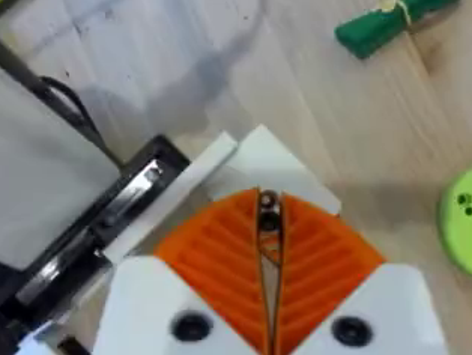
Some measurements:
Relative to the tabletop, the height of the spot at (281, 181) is 0.18 m.
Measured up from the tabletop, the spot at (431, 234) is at 0.00 m.
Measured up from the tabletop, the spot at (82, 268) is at 0.19 m.
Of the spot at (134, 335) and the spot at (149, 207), the spot at (149, 207) is lower.
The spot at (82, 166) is 0.21 m above the tabletop.
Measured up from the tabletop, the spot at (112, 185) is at 0.20 m.
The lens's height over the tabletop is 0.42 m.
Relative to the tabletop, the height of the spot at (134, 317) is 0.32 m.
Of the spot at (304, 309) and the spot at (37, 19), the spot at (37, 19) is lower.
